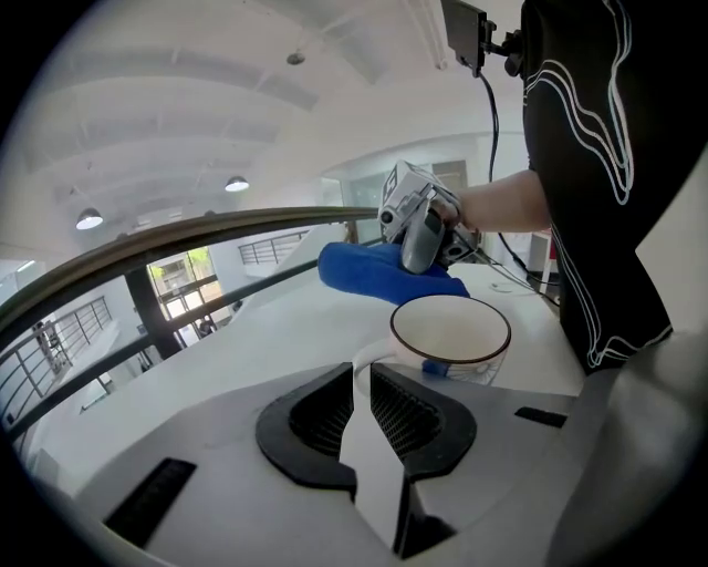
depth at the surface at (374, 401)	95 millimetres
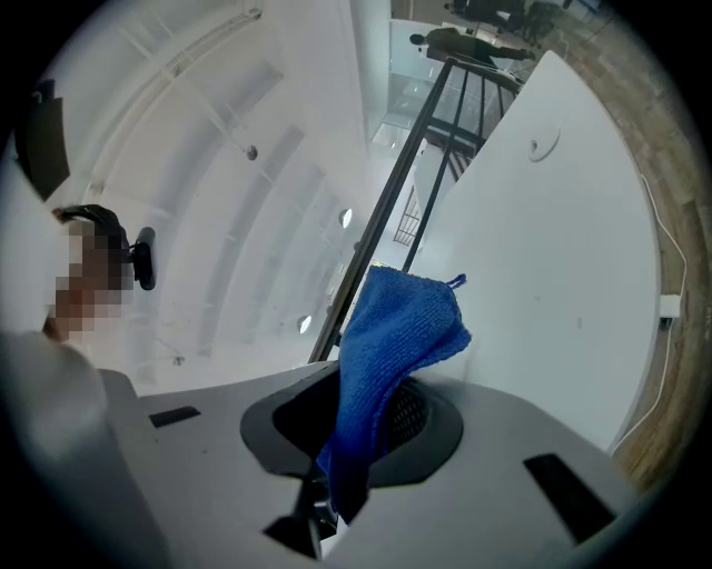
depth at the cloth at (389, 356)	79 millimetres
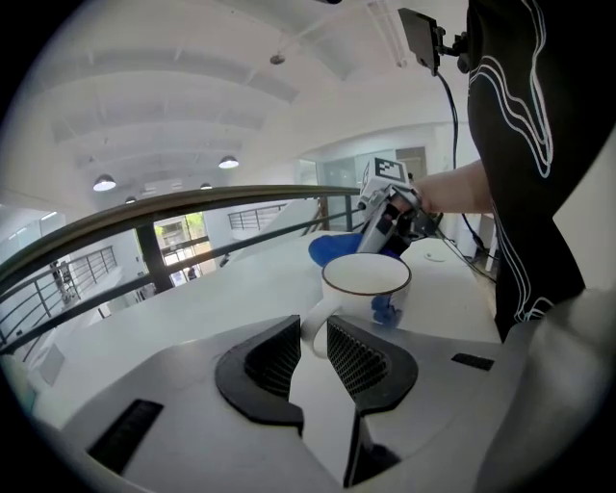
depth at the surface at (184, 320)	196 millimetres
